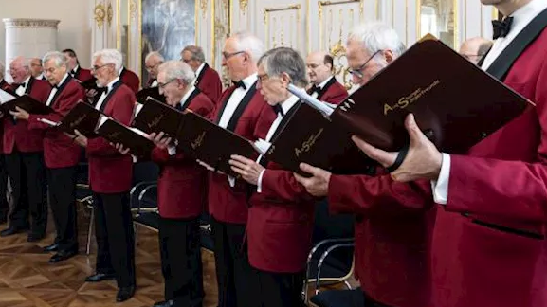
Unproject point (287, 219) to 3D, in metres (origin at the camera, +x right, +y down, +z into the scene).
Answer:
(0.05, 0.28, 2.87)

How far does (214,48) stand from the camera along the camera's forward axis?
327 inches

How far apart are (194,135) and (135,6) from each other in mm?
7492

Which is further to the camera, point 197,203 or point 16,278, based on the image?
point 16,278

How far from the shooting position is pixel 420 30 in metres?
5.94

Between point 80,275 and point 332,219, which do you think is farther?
point 80,275

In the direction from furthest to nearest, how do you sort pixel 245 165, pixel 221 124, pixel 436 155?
pixel 221 124 > pixel 245 165 > pixel 436 155

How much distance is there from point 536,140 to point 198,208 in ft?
9.81

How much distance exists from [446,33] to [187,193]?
281cm

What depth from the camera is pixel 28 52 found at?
10363 millimetres

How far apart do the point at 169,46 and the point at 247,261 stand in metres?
6.28

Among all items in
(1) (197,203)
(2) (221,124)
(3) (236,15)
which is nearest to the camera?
(2) (221,124)

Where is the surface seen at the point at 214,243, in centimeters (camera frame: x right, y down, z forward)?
(-35, 52, 391)

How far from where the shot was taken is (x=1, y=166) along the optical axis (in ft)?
22.8

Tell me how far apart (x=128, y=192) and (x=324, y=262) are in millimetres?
1682

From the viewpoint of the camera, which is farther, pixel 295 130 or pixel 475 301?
pixel 295 130

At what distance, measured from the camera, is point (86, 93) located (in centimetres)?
614

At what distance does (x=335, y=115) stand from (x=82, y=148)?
5195 mm

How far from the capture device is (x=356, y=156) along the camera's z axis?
210cm

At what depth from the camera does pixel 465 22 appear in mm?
5602

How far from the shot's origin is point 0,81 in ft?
25.9

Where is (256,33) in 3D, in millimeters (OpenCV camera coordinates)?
(-203, -1358, 7550)

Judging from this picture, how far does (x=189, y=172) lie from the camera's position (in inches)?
164
